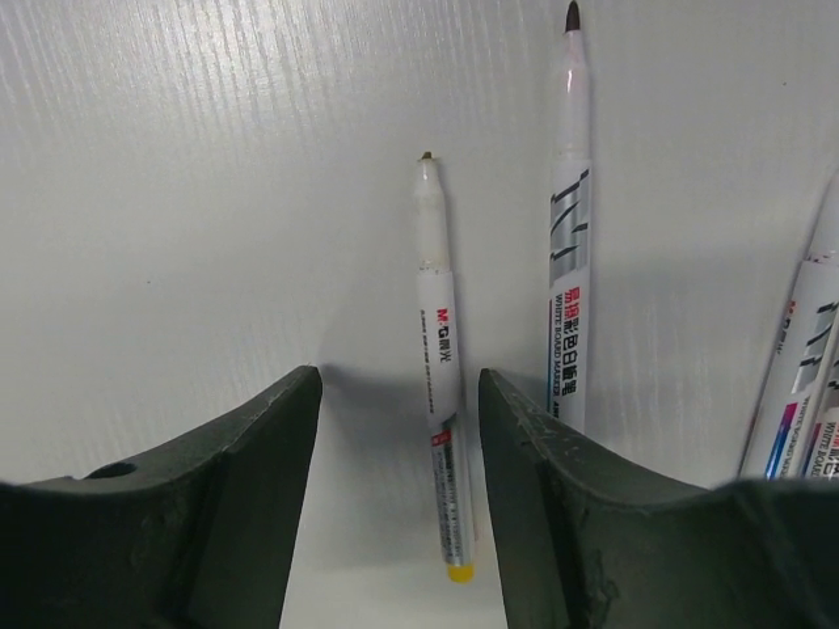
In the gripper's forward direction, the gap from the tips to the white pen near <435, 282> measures 17 mm.
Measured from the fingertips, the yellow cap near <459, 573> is 67 mm away.
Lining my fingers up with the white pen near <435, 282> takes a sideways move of 3 mm right.
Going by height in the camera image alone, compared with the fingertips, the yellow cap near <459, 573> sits lower.
